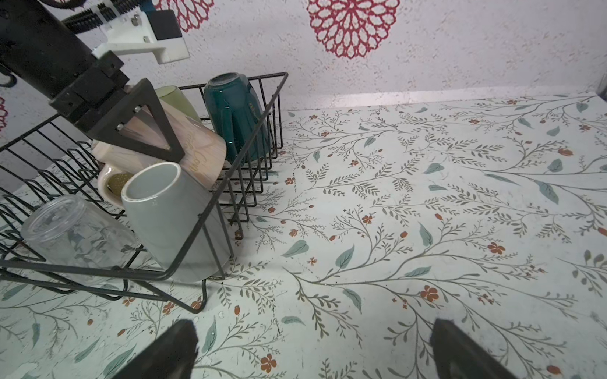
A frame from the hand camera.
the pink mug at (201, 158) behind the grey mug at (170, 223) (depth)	58 mm.
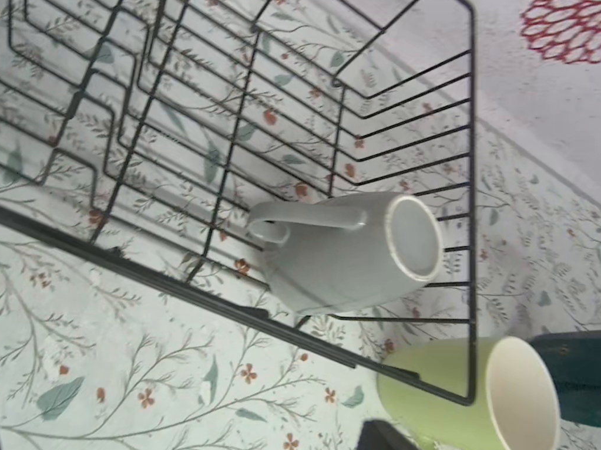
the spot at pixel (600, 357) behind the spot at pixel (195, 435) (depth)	185 mm.
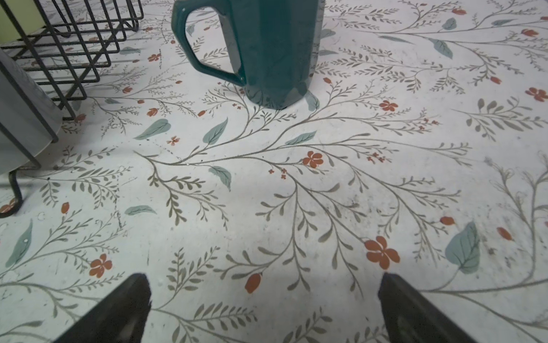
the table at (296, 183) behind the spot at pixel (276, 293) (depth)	37 mm.
